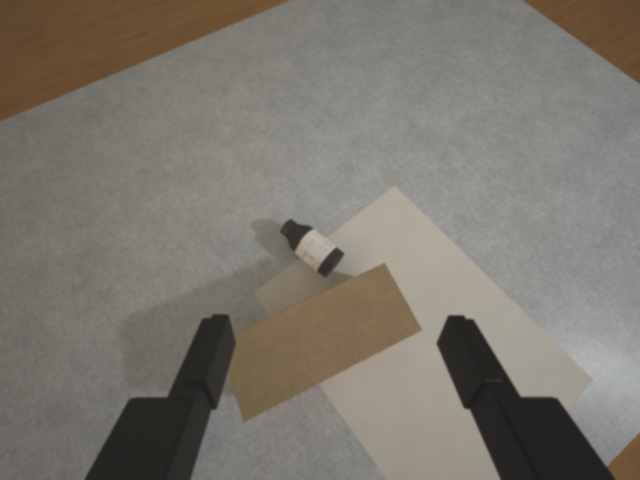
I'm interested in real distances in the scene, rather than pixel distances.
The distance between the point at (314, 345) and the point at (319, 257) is 13 centimetres.
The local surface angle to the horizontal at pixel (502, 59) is 0°.
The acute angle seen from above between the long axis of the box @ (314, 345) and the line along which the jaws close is 25°.
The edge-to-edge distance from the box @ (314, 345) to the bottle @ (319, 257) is 3 centimetres.
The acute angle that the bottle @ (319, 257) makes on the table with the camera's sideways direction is 40°.
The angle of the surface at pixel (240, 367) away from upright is 90°.
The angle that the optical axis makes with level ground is 71°.
